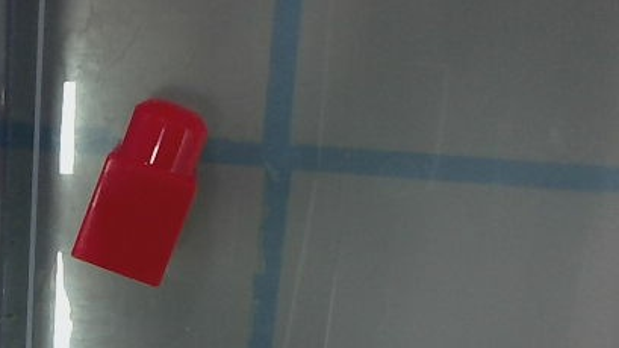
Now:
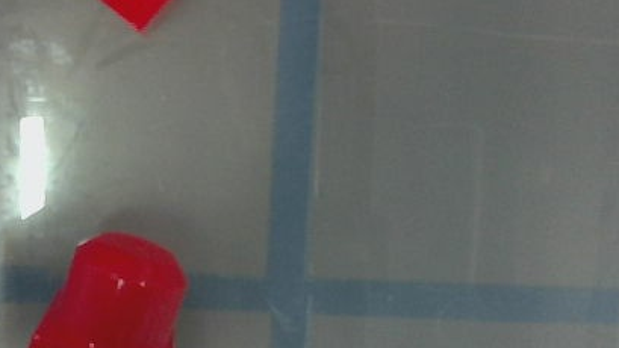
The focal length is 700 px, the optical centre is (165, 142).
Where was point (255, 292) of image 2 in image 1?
[254, 152]
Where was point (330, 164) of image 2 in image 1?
[311, 62]
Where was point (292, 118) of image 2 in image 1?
[285, 29]
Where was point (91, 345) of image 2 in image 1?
[145, 165]
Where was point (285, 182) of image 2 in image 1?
[278, 74]
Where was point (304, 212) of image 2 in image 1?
[291, 96]
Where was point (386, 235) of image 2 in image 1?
[348, 114]
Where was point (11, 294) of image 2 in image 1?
[84, 147]
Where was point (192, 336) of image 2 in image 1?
[210, 182]
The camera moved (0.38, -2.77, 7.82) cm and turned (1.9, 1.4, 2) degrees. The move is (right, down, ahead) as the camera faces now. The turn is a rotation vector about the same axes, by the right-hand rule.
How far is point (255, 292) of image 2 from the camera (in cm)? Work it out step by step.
In image 1: (254, 152)
Lens distortion: small
Corrected for the turn = (254, 152) rotated by (-1.9, -1.4, -2) degrees = (237, 172)
Disparity in y = 172 - 292 = -120 px
Pixels from centre = 172 - 142 = 30 px
Depth = (focal length * move down - pixels from centre * move ahead) / disparity = (700 * (-2.77) - 30 * 7.82) / (-120) = (-1939 - 234.6) / (-120) = -2173.6 / (-120) = 18.1 cm
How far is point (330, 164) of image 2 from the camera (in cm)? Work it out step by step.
In image 1: (311, 62)
Lens distortion: small
Corrected for the turn = (311, 62) rotated by (-1.9, -1.4, -2) degrees = (290, 81)
Disparity in y = 81 - 164 = -83 px
Pixels from centre = 81 - 142 = -61 px
Depth = (focal length * move down - pixels from centre * move ahead) / disparity = (700 * (-2.77) - (-61) * 7.82) / (-83) = (-1939 - (-477.02)) / (-83) = -1461.98 / (-83) = 17.6 cm
